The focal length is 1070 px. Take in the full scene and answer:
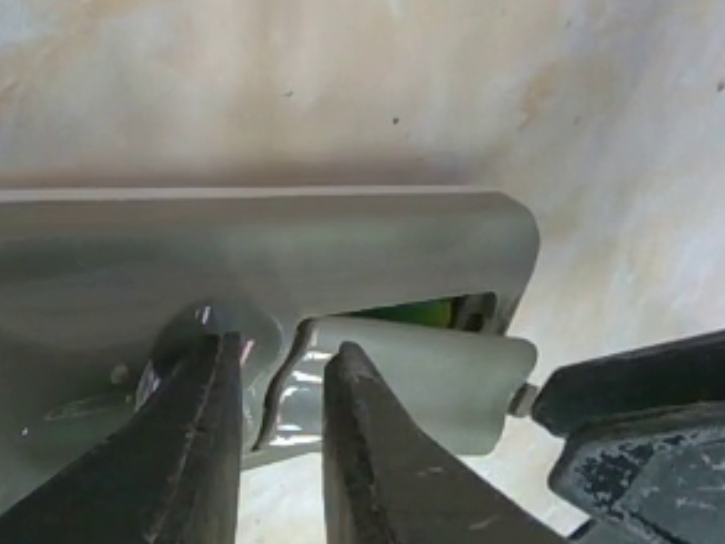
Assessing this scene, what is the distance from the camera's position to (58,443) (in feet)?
0.446

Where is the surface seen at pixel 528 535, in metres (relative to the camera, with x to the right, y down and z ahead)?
(0.012, 0.020, 0.084)

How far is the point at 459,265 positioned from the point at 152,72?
7.2cm

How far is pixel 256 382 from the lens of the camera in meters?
0.157

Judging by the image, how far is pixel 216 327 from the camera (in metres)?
0.148

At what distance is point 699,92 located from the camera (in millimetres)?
290

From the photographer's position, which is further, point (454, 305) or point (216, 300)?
point (454, 305)

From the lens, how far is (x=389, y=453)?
101 millimetres

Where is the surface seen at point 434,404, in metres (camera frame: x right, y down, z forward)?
(0.012, 0.023, 0.186)

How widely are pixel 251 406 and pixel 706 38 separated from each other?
175mm

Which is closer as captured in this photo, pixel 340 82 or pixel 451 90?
pixel 340 82

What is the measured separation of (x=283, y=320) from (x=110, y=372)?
0.030 m

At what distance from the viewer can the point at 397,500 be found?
0.090 m

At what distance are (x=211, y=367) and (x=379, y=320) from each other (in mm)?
51

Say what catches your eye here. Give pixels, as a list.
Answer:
- cover [419, 382]

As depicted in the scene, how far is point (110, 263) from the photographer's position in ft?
0.437

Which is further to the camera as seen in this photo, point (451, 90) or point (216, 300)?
point (451, 90)

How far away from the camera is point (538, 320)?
286mm
